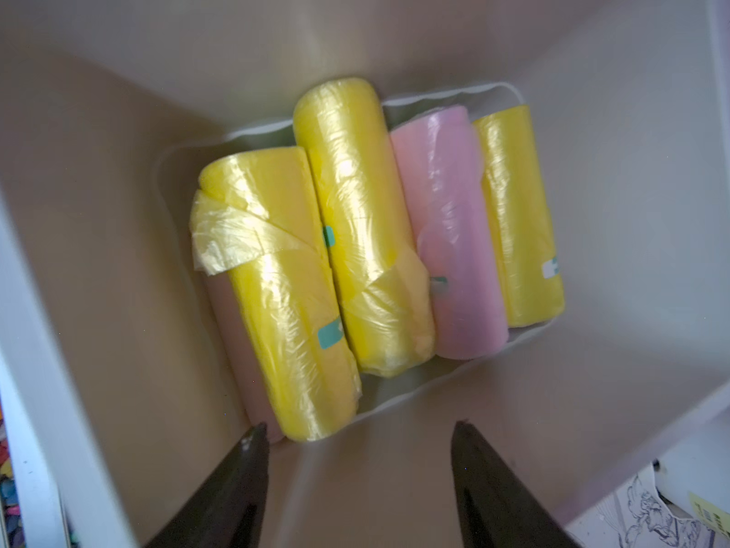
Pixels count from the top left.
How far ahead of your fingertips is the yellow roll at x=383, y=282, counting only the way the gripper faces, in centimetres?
Roughly 7.6 centimetres ahead of the tips.
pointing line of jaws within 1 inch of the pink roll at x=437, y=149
no
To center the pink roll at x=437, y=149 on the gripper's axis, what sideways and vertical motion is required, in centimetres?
Move 3.9 centimetres right and 6.8 centimetres up.
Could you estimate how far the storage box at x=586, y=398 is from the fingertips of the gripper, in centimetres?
15.4 centimetres away.
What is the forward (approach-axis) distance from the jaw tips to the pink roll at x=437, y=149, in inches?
Roughly 4.4 inches ahead of the tips.
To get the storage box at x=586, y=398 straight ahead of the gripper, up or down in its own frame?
Shift down.
